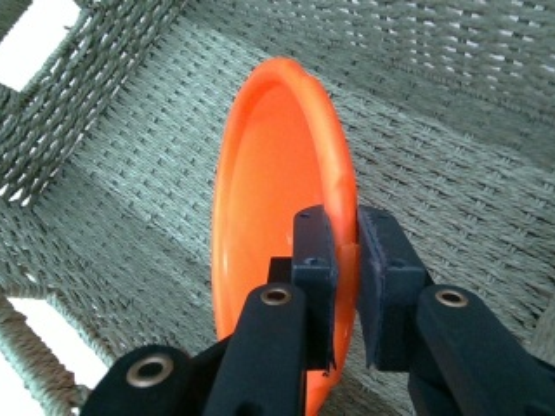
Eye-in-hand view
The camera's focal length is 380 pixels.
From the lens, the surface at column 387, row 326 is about 7.4 centimetres away.
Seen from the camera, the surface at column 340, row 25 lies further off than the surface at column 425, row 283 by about 18.8 centimetres.
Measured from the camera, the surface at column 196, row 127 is 31.5 centimetres away.
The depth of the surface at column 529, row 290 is 19.8 centimetres.
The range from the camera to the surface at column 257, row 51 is 31.5 centimetres.
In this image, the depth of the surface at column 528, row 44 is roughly 18.1 centimetres.
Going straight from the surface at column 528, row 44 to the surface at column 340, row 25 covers 12.3 centimetres.
